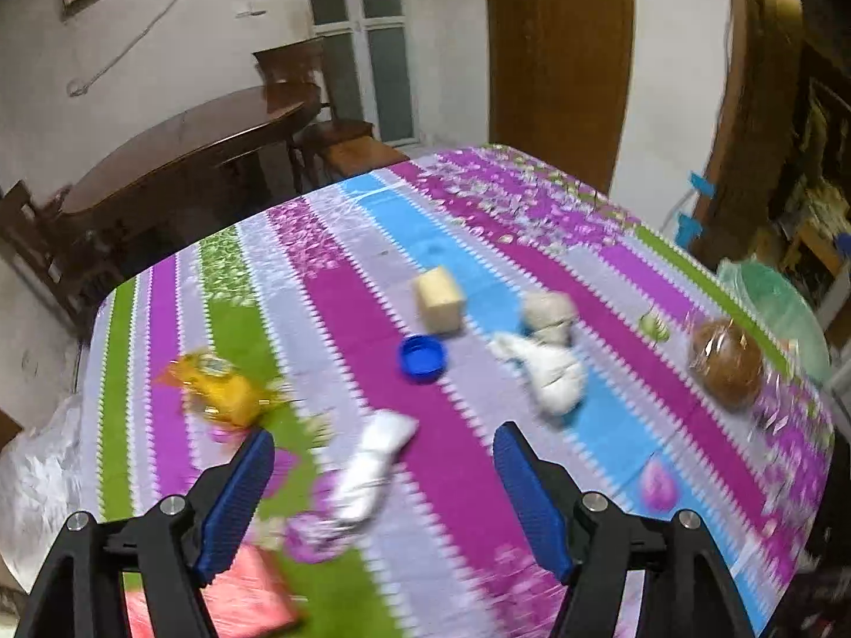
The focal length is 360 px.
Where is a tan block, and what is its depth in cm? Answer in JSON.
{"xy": [439, 306], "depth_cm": 28.3}
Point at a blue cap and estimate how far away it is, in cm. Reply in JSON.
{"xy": [421, 356], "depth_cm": 28.9}
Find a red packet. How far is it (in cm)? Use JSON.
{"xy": [247, 606], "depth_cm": 15.1}
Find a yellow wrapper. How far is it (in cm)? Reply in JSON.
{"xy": [224, 389], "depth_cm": 25.4}
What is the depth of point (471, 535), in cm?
20.0
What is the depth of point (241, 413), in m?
0.256
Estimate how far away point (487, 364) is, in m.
0.281
